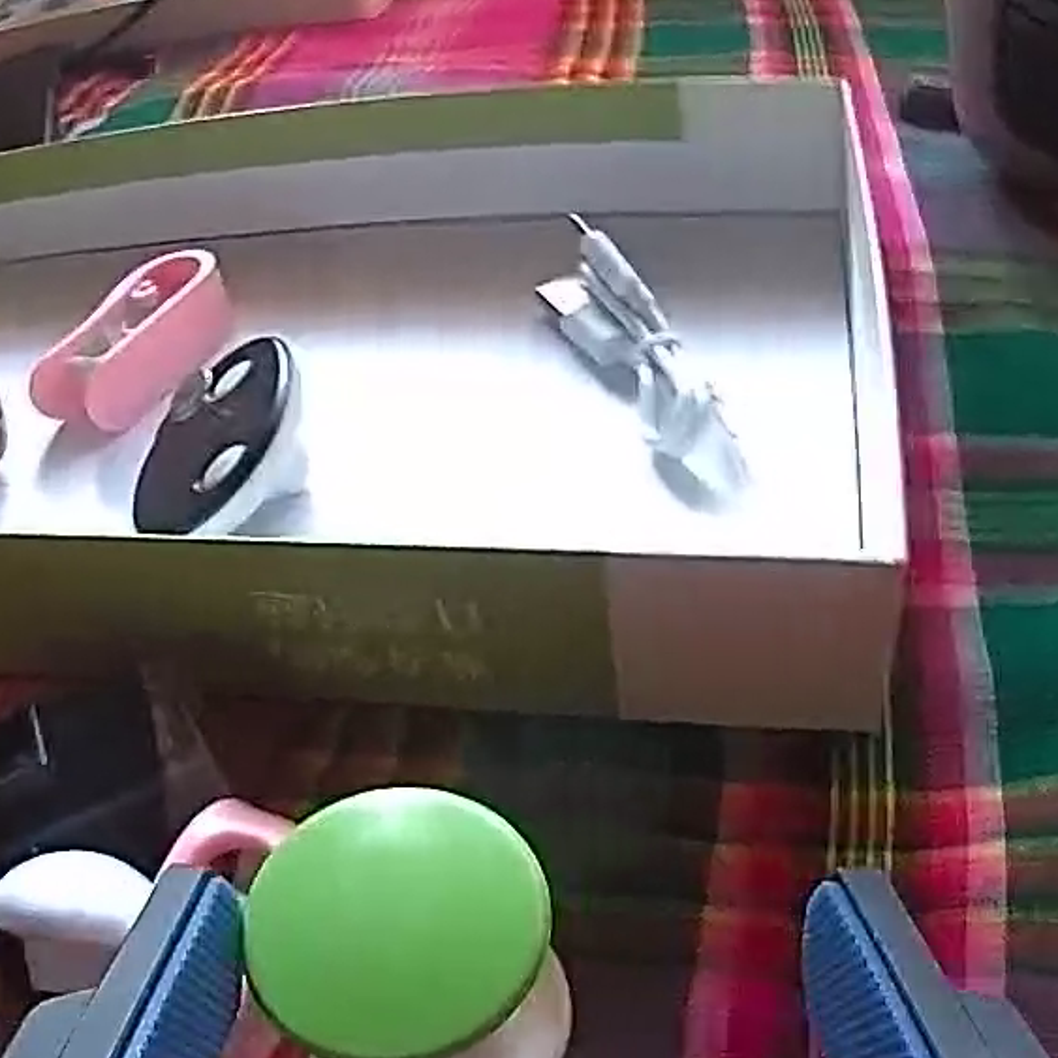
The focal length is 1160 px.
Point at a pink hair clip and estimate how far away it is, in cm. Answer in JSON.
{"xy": [160, 324], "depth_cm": 23.3}
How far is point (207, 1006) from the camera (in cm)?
10.5
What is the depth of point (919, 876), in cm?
14.2
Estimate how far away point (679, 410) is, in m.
0.201
